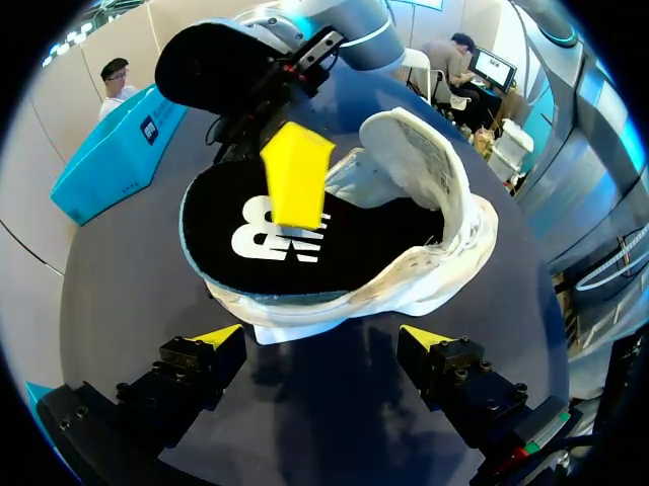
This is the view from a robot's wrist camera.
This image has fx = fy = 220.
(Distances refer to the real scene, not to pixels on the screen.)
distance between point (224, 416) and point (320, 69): 29.7 cm.
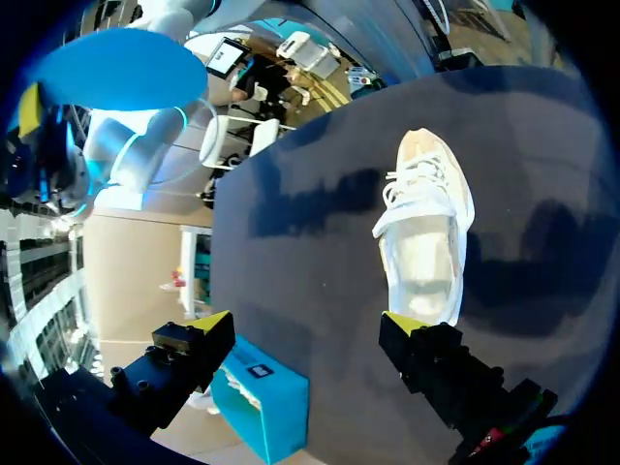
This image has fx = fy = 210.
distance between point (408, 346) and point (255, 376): 46.5 cm.
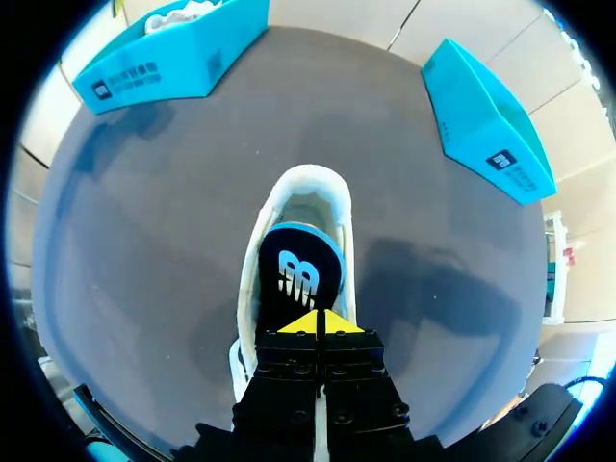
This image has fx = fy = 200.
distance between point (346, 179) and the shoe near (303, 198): 13.7 cm.
